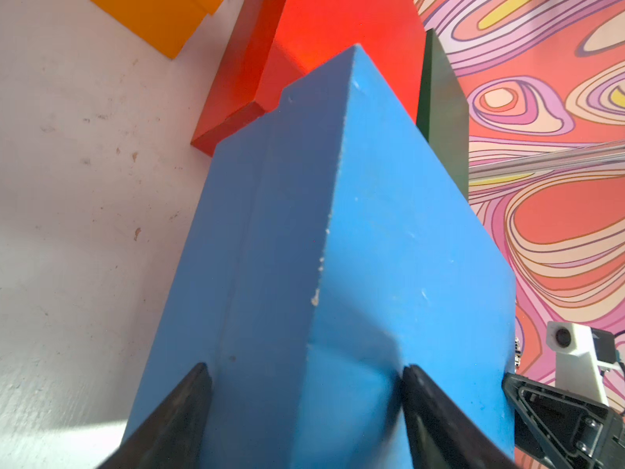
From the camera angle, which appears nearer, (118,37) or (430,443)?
(430,443)

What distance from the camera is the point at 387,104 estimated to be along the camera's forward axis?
0.11 m

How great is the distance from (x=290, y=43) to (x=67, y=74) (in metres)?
0.17

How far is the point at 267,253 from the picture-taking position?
0.301ft

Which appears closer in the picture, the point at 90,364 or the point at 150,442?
the point at 150,442

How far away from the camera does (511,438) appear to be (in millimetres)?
256

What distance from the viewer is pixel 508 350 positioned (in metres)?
0.26

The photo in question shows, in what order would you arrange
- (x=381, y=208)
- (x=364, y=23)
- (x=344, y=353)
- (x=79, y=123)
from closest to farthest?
(x=344, y=353), (x=381, y=208), (x=79, y=123), (x=364, y=23)

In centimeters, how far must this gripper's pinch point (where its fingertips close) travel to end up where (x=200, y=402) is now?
3.5

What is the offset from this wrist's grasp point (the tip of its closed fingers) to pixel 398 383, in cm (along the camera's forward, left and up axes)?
(0.6, -3.6, -0.4)

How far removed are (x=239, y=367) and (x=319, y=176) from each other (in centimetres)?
6.4

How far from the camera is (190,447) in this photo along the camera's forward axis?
7.9 cm

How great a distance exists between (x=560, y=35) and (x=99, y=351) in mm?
812

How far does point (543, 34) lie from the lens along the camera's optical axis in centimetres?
49.6

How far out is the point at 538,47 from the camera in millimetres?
517

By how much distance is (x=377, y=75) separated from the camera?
0.10m

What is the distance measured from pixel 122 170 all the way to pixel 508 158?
37.58 inches

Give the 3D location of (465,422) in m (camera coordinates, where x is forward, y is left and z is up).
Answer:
(0.069, -0.039, -0.045)

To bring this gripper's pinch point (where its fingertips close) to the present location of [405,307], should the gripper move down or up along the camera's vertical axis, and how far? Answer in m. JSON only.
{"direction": "up", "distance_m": 0.021}

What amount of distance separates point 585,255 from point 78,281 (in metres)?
0.95

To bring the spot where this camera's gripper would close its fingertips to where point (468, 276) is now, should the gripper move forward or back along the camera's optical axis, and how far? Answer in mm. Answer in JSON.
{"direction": "forward", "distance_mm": 76}

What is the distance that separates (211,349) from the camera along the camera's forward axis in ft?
0.31

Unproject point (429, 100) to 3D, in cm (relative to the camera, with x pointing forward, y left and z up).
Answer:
(45.4, -19.9, 21.5)

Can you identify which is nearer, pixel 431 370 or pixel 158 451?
pixel 158 451

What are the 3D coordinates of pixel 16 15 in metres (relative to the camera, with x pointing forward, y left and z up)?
(0.173, 0.207, 0.143)

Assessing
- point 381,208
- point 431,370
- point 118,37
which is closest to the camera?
point 381,208

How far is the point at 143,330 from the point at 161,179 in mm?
127
